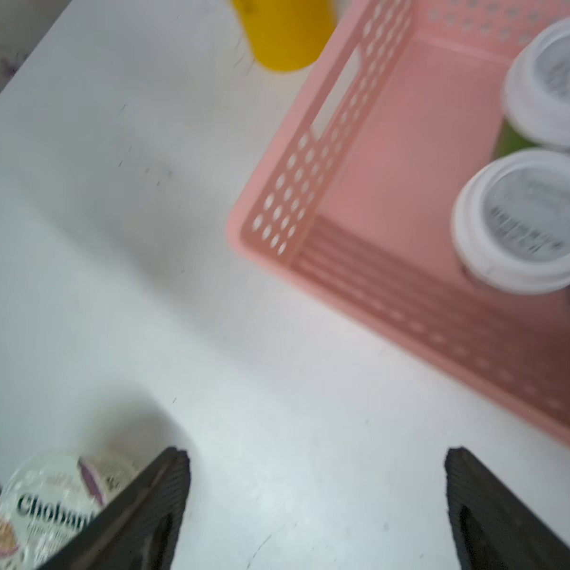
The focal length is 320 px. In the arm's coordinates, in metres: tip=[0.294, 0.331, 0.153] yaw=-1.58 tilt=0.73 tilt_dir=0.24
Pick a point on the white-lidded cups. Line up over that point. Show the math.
White-lidded cups: at (533, 220)
Going straight down, the gripper lands at: (350, 408)
Offset right in the picture ≈ 0.103 m
Offset up in the picture ≈ 0.096 m
Picture right, in the arm's axes = (cos(yaw), sin(yaw)) = (cos(-1.58), sin(-1.58)) = (-0.009, -1.000)
Picture up, in the arm's axes = (-sin(yaw), cos(yaw)) = (1.000, -0.009)
Move = offset right × picture right + offset up × picture up = 0.103 × (-0.009, -1.000) + 0.096 × (1.000, -0.009) = (0.095, -0.104) m
Goal = tip + move = (0.294, 0.331) + (0.095, -0.104) = (0.389, 0.227) m
Length of the move = √(0.095² + (-0.104)²) = 0.141 m
Lined up before moving (within 0.02 m)? 0.141 ≥ 0.02, so no
